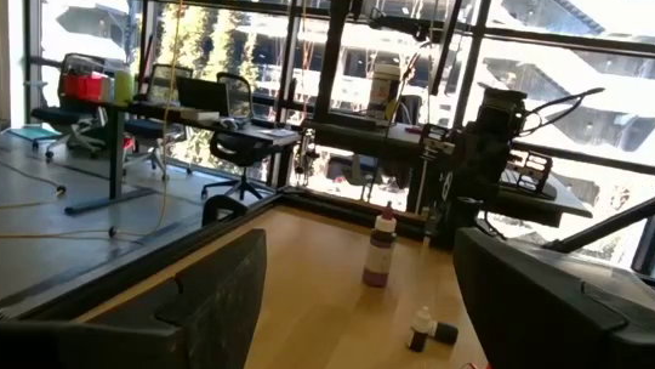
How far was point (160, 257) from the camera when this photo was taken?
1.679 feet

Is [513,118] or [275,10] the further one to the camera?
[275,10]

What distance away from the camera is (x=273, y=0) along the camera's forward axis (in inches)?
109.25

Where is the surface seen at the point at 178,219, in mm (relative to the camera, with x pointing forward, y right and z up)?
(2615, -1003, -232)

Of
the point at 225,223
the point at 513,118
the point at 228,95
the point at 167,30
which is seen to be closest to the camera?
the point at 513,118

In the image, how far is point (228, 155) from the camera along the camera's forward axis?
109.62 inches

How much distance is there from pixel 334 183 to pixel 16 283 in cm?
172.5

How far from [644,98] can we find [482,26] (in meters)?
1.01

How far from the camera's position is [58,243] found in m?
2.06

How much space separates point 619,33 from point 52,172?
3.99 m

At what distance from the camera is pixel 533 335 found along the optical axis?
74 millimetres

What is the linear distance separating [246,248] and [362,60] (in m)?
2.66

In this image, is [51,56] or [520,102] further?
[51,56]

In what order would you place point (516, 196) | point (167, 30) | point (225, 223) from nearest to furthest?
point (225, 223) < point (516, 196) < point (167, 30)

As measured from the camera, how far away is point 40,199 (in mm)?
2495

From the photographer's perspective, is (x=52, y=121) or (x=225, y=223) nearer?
(x=225, y=223)

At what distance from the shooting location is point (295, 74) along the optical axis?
2.83m

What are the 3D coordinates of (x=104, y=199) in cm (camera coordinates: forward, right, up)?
(262.5, -152.3, -10.3)

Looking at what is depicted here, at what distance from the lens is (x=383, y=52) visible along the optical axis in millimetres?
2554

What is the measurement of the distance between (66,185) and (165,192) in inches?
28.31

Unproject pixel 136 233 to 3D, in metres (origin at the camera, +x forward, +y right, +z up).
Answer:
(2.320, -1.149, -0.294)

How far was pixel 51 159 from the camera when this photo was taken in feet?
10.84

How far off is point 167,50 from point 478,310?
3433 mm
